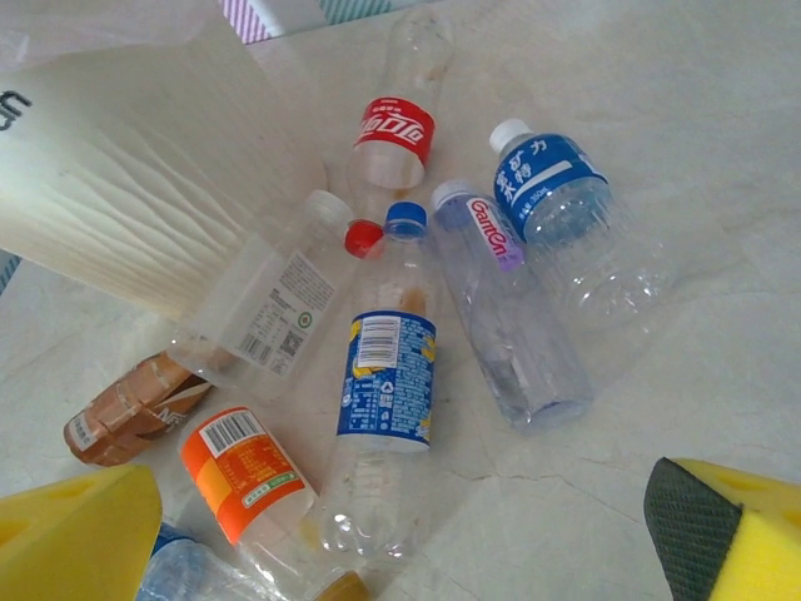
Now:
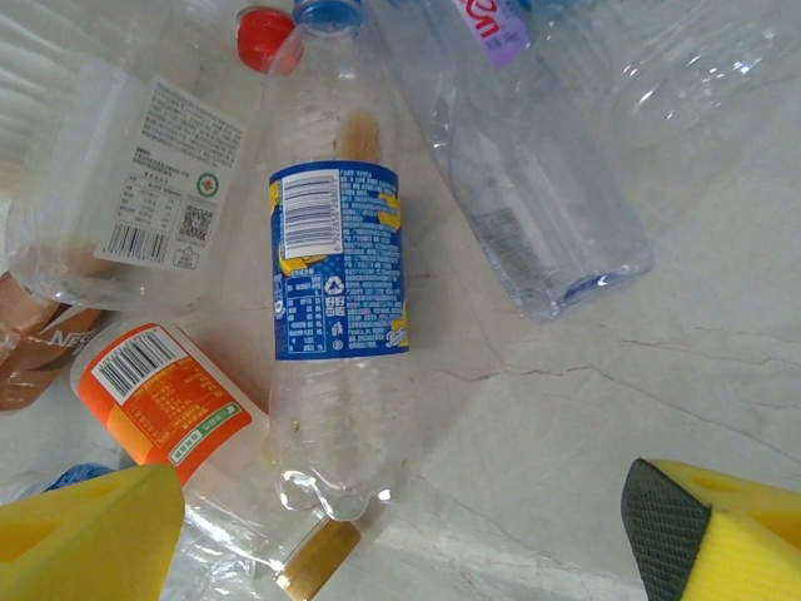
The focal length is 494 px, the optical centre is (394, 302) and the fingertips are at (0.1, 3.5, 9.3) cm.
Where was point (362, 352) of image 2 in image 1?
[399, 434]
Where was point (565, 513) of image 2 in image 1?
[533, 592]
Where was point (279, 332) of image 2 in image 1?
[344, 415]
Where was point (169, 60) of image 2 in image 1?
[305, 242]
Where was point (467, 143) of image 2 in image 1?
[482, 314]
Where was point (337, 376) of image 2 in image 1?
[380, 449]
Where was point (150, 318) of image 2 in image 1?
[245, 404]
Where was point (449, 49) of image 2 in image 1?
[476, 258]
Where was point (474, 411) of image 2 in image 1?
[471, 503]
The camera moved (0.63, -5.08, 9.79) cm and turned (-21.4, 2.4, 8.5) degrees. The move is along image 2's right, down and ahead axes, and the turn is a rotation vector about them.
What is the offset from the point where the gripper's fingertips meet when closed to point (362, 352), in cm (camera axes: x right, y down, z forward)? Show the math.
Same point in image 1: (399, 434)
Lens distortion: small
Without the rotation = (399, 434) rotated by (21.4, -2.4, -8.5) degrees = (384, 246)
Parallax in y = 246 - 352 = -106 px
Pixels from centre = 246 - 302 = -56 px
Depth = (focal length × move down - pixels from centre × move ahead) / parallax = (494 × (-5.08) - (-56) × 9.79) / (-106) = (-2509.52 - (-548.24)) / (-106) = -1961.28 / (-106) = 18.5 cm
Right of the camera = (x - centre x) × depth / focal length = (362 - 394) × 18.5 / 494 = -1.2 cm
Down from the camera = (y - centre y) × depth / focal length = (352 - 302) × 18.5 / 494 = 1.9 cm
Offset = (right, down, depth) - fingertips = (-1.2, 1.9, 18.5) - (0.1, 3.5, 9.3) = (-1.3, -1.6, 9.2) cm
Between the fingers? no
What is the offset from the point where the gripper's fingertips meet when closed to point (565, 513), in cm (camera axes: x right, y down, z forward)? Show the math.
Same point in image 1: (533, 592)
Lens distortion: small
Without the rotation = (533, 592) rotated by (21.4, -2.4, -8.5) degrees = (519, 361)
Parallax in y = 361 - 513 = -152 px
Pixels from centre = 361 - 302 = 59 px
Depth = (focal length × move down - pixels from centre × move ahead) / parallax = (494 × (-5.08) - 59 × 9.79) / (-152) = (-2509.52 - 577.61) / (-152) = -3087.13 / (-152) = 20.3 cm
Right of the camera = (x - centre x) × depth / focal length = (565 - 394) × 20.3 / 494 = 7.0 cm
Down from the camera = (y - centre y) × depth / focal length = (513 - 302) × 20.3 / 494 = 8.7 cm
Offset = (right, down, depth) - fingertips = (7.0, 8.7, 20.3) - (0.1, 3.5, 9.3) = (6.9, 5.2, 11.0) cm
Between the fingers? no
